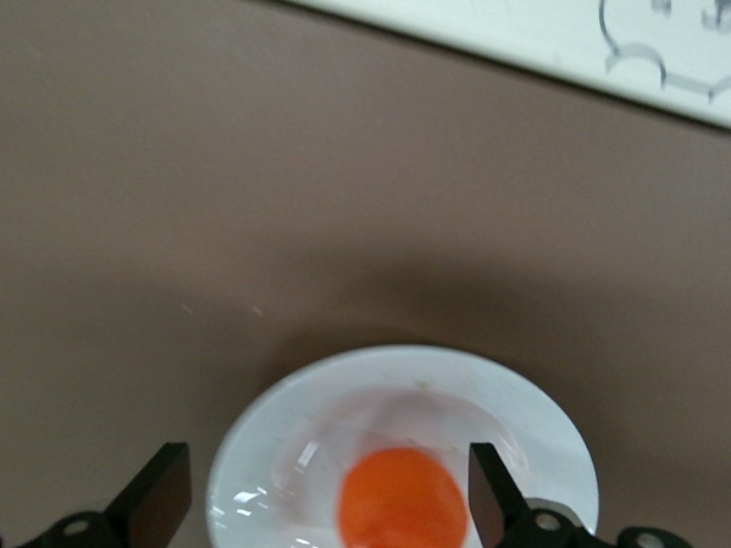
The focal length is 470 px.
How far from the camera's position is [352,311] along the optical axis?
0.272 meters

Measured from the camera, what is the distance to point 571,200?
0.255 m

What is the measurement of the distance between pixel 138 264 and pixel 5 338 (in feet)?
0.321

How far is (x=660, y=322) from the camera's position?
274 mm

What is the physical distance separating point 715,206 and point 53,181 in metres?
0.359

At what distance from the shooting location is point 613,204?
25.5cm

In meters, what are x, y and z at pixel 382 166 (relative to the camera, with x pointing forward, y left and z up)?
(0.250, -0.009, 0.057)

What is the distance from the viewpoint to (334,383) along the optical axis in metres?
0.260

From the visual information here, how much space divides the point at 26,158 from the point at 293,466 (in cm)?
22.5

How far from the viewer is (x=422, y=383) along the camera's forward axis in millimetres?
264

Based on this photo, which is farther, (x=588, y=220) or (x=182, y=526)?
(x=182, y=526)

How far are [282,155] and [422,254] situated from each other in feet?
0.303

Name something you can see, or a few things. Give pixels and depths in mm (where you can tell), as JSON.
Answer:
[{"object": "orange", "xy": [402, 507]}, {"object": "plate", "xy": [272, 429], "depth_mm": 261}]

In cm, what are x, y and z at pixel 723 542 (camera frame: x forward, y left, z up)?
(31.8, -23.9, -18.0)

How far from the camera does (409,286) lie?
0.268 meters

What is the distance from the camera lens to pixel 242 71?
0.237 m

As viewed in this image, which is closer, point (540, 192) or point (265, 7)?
point (265, 7)

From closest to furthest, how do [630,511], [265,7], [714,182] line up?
[265,7] → [714,182] → [630,511]
